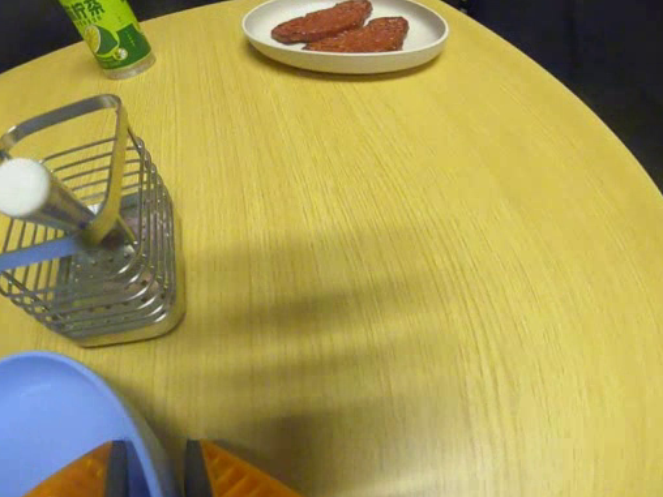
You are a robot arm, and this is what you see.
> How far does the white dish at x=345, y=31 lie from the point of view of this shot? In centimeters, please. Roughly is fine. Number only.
37
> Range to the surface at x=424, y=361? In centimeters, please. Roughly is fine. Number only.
19
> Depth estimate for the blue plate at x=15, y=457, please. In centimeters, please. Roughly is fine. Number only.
14
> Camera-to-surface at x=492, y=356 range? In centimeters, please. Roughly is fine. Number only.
19
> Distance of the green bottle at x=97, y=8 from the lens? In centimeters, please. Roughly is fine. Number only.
30
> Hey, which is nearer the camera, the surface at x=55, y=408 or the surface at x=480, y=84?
surface at x=55, y=408
